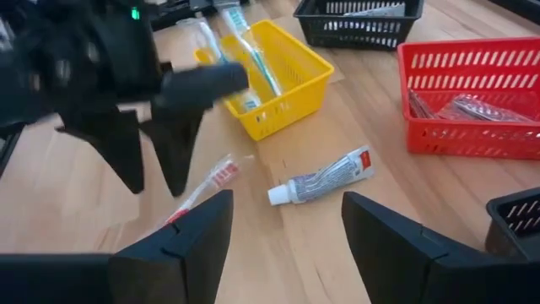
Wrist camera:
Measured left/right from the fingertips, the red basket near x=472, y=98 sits 20.3 cm right.
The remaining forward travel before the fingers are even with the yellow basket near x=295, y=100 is 18.9 cm.
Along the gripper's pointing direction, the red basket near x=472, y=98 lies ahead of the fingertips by 19.1 cm.
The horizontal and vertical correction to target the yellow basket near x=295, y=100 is 1.8 cm right and 0.8 cm up.
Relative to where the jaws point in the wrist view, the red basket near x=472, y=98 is 1.0 cm up.
